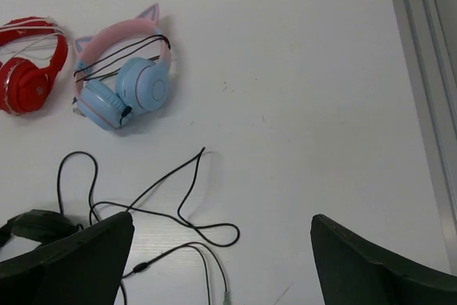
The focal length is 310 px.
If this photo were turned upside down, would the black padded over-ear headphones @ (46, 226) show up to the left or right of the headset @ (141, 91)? Right
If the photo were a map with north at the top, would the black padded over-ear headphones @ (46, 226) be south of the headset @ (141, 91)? Yes
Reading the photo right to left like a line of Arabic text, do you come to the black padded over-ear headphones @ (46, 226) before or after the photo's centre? After
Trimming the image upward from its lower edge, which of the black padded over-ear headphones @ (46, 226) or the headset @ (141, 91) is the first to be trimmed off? The black padded over-ear headphones
